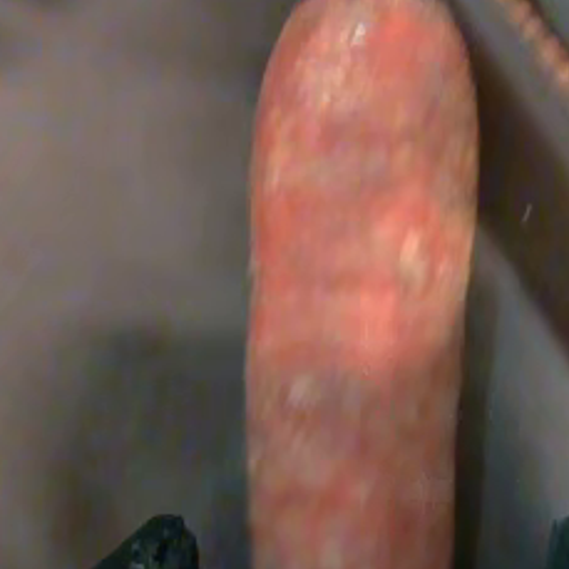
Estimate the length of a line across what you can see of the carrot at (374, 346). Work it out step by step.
Physical size ≈ 2.3 cm
Opposite edges: (250, 344), (461, 349)
Apparent size = √((461 − 250)² + (349 − 344)²) = 211 px
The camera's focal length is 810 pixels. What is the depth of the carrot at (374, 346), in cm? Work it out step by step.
Depth = focal length × physical size / apparent size = 810 × 2.3 / 211 = 8.8 cm
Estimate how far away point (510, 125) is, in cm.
10.7
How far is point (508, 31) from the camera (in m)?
0.105
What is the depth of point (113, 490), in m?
0.106
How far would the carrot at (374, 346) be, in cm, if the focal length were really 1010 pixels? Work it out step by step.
Depth = focal length × physical size / apparent size = 1010 × 2.3 / 211 = 11.0 cm
